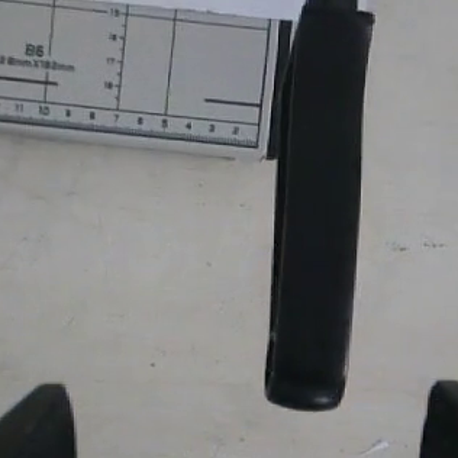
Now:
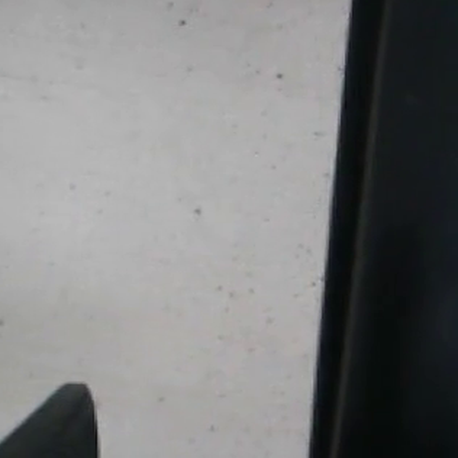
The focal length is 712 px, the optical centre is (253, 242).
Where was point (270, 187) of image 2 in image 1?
[240, 253]
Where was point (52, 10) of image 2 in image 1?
[145, 182]
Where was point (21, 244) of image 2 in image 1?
[132, 282]
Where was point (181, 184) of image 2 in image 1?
[201, 253]
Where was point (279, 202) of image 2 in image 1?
[244, 259]
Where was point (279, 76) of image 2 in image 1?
[241, 205]
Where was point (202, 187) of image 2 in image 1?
[210, 254]
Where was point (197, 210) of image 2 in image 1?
[208, 264]
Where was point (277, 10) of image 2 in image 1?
[240, 178]
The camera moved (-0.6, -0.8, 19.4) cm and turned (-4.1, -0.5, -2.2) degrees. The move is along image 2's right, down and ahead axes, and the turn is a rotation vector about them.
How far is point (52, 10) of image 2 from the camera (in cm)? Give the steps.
In image 1: (145, 182)
Lens distortion: small
Corrected for the turn = (145, 182) rotated by (4.1, 0.5, 2.2) degrees = (154, 126)
Shift in y = 126 - 10 = 116 px
Pixels from centre = 126 - 242 = -116 px
Depth = (focal length · move down - pixels from centre · move ahead) / shift = (712 · (-0.8) - (-116) · 19.4) / 116 = (-569.6 - (-2250.4)) / 116 = 1680.8 / 116 = 14.5 cm
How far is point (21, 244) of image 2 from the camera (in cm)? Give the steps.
In image 1: (132, 282)
Lens distortion: small
Corrected for the turn = (132, 282) rotated by (4.1, 0.5, 2.2) degrees = (138, 226)
Shift in x = 138 - 21 = 117 px
Pixels from centre = 138 - 253 = -115 px
Depth = (focal length · move right - pixels from centre · move ahead) / shift = (712 · (-0.6) - (-115) · 19.4) / 117 = (-427.2 - (-2231)) / 117 = 1803.8 / 117 = 15.4 cm
